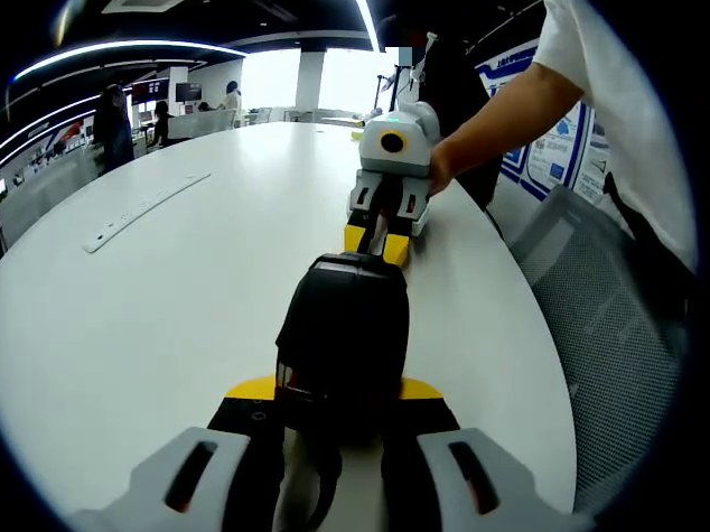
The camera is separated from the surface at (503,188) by 201 cm.
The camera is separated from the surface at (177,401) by 9 cm.
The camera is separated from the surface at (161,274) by 17 cm.
